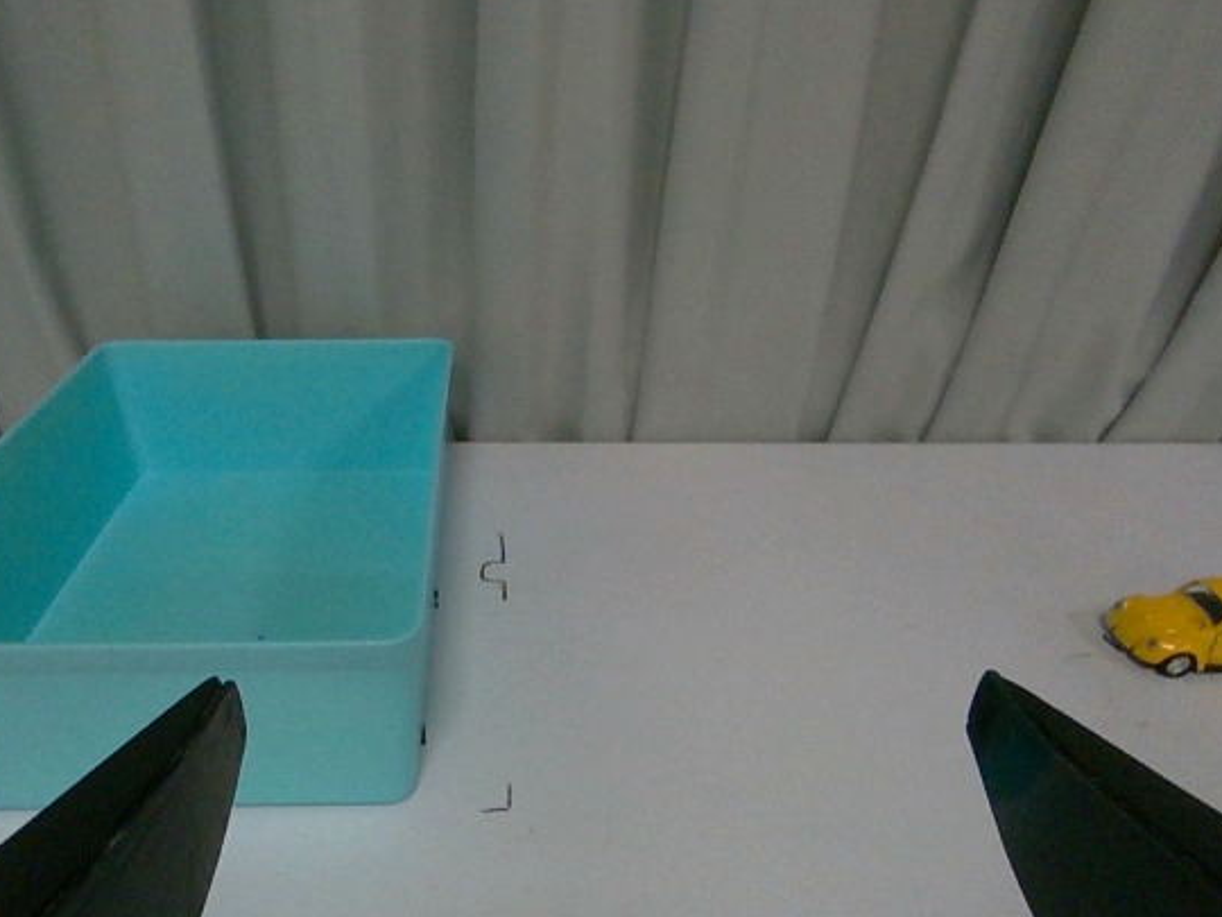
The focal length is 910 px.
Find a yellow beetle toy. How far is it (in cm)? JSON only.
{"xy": [1180, 623], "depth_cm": 47.2}
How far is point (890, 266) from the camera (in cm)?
59.1
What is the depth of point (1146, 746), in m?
0.450
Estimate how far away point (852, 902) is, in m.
0.373
